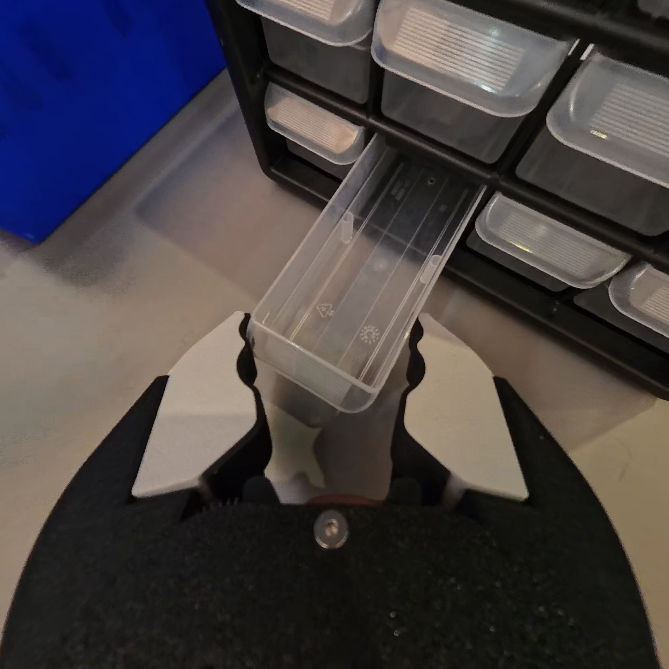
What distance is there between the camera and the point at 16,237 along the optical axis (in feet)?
0.62

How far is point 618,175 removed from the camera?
89mm

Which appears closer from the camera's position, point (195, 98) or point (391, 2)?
point (391, 2)

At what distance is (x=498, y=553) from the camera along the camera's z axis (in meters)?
0.05

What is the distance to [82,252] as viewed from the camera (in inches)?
7.26

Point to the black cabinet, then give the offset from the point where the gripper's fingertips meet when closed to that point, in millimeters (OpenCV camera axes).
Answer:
(427,139), offset (39, -71, -27)

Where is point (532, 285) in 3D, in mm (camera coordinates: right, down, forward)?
(104, -25, 147)

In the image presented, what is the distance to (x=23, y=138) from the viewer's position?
0.494ft

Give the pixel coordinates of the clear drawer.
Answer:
(362, 271)

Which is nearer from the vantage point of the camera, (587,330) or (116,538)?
(116,538)

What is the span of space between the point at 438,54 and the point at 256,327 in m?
0.10

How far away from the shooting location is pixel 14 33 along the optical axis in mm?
128

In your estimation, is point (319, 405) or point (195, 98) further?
point (195, 98)

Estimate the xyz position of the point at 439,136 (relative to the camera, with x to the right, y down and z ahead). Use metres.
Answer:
(0.042, -0.079, 0.113)

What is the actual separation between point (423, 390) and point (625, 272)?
0.330ft

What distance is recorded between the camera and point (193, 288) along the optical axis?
0.573ft

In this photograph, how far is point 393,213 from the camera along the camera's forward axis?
0.15m

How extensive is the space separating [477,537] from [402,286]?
0.12 m

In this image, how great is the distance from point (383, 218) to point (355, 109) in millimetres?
49
